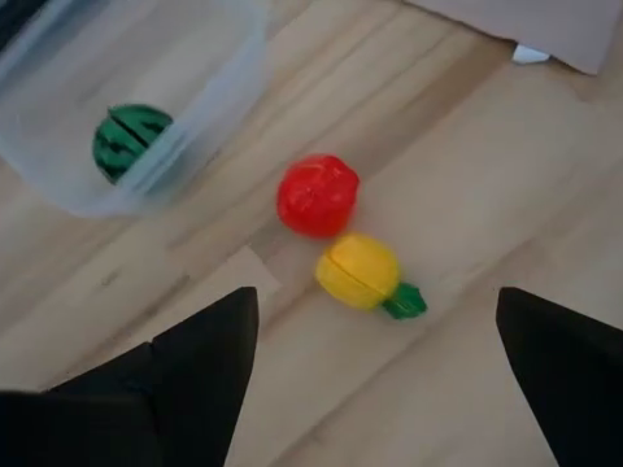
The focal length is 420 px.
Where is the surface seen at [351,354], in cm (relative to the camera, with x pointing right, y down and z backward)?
(2.9, 8.7, -30.0)

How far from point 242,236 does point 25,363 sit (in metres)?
0.188

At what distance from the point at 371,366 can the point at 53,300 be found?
24.4 centimetres

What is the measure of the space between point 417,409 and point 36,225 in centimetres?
31.8

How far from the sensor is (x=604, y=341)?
70 millimetres

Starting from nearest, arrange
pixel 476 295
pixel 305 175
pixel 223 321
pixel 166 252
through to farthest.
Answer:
1. pixel 223 321
2. pixel 305 175
3. pixel 476 295
4. pixel 166 252

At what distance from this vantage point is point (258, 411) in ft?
0.993

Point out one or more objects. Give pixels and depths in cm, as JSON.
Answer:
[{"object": "tub", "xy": [204, 117], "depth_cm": 32.6}, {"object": "red fruit", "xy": [316, 195], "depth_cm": 26.5}]

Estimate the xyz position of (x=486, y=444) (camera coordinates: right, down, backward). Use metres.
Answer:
(0.122, 0.147, -0.282)

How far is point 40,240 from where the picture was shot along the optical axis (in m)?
0.336

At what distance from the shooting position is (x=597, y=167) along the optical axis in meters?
0.299

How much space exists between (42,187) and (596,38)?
1.470 feet

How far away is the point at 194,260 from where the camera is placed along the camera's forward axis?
0.321 meters

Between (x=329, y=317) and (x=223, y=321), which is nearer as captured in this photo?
(x=223, y=321)

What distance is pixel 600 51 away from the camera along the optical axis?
31.0 centimetres

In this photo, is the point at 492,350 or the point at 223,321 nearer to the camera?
the point at 223,321

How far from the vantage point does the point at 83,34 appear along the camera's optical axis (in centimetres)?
35.1

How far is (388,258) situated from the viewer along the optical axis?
0.892 ft
